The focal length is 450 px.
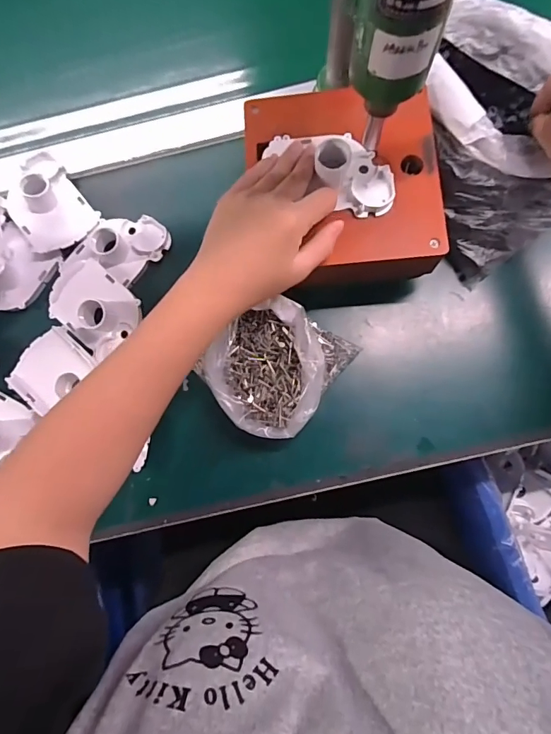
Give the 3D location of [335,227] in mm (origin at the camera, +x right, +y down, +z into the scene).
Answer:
(46, -107, 341)

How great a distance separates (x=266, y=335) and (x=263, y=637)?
0.221 m

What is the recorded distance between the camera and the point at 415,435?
0.391 m

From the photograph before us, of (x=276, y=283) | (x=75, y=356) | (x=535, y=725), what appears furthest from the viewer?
(x=75, y=356)

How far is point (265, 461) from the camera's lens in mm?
398

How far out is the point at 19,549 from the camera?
260mm

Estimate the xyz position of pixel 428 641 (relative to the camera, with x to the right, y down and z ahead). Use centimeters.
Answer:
(8.5, 15.3, 25.0)

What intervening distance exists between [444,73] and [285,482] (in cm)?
36.4

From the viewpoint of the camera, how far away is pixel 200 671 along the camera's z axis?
0.249 metres

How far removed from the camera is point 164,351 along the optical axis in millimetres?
290

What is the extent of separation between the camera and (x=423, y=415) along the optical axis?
39.4 centimetres

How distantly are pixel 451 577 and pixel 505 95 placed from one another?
425 mm

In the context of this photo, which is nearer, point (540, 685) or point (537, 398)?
point (540, 685)

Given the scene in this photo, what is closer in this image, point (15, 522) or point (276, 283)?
point (15, 522)

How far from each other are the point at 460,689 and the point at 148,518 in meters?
0.264

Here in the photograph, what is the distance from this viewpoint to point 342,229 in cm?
34.5

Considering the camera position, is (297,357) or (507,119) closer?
(297,357)

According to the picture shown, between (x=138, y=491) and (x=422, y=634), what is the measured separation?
0.251 metres

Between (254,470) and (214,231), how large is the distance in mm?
207

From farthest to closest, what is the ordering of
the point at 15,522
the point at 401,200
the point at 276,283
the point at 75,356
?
the point at 75,356 > the point at 401,200 > the point at 276,283 > the point at 15,522

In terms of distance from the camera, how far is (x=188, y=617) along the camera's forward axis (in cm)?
28.8

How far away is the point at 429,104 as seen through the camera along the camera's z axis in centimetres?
36.5

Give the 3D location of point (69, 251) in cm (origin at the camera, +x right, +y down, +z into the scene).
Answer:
(-19.7, -11.0, 42.7)
